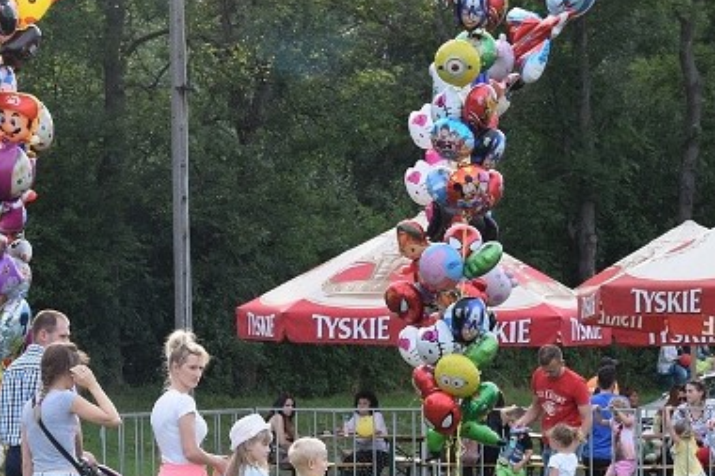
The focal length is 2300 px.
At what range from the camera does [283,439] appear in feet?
84.4

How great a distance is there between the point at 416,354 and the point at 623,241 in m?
26.4

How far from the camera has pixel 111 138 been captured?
1581 inches

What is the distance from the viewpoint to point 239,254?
141 ft

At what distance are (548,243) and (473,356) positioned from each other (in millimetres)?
24689

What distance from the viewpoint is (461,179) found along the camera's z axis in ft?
65.0

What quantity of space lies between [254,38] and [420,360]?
22432mm

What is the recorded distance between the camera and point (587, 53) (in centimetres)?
4288

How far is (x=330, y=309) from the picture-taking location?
26.3 m

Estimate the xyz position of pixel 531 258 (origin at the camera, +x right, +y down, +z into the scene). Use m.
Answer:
(3.32, 0.40, 44.06)

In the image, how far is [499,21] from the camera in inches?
787

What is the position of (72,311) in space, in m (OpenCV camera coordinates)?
(-5.02, 1.29, 40.46)

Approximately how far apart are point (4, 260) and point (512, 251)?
26639mm

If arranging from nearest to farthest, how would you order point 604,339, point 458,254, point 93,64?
point 458,254 < point 604,339 < point 93,64

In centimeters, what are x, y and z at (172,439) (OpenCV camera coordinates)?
(-102, 111, 1267)

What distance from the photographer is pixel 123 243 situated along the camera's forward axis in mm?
40629

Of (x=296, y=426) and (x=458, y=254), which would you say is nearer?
(x=458, y=254)

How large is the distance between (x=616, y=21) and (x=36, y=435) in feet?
103

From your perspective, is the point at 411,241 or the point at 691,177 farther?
the point at 691,177

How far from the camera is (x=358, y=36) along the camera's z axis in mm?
44222

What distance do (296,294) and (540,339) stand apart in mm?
2927

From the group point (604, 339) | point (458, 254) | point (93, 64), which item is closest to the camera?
point (458, 254)

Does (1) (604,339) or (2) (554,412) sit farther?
(1) (604,339)
